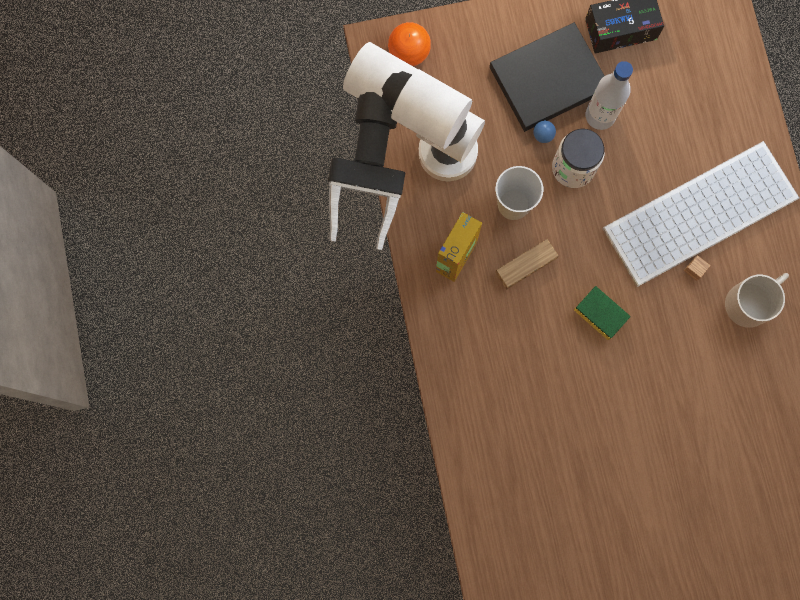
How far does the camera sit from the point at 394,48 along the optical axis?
6.701ft

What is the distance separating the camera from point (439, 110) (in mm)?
1594

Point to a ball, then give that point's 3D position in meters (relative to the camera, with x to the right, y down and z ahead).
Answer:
(544, 131), at (0.276, -0.321, 2.032)

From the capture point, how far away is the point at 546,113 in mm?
2052

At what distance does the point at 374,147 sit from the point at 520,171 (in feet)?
1.30

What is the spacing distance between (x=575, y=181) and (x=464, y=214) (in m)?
0.26

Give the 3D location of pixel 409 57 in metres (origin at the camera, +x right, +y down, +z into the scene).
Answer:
(0.018, -0.465, 2.042)

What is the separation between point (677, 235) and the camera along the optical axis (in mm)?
2020

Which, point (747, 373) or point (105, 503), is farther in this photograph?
point (105, 503)

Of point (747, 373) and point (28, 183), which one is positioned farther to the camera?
point (28, 183)

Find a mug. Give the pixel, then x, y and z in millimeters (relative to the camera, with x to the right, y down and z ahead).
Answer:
(756, 300), at (672, 1, 2010)

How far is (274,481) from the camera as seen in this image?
2.90m

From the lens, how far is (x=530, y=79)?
2065 mm

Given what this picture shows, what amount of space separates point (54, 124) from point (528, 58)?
5.267ft

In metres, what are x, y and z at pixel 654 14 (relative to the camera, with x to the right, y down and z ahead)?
(0.489, -0.548, 2.046)

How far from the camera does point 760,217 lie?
2.03 m

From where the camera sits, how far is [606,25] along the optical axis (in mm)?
2043

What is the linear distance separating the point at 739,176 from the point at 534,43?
1.543ft

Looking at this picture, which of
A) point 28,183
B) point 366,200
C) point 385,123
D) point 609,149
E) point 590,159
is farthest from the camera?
point 366,200
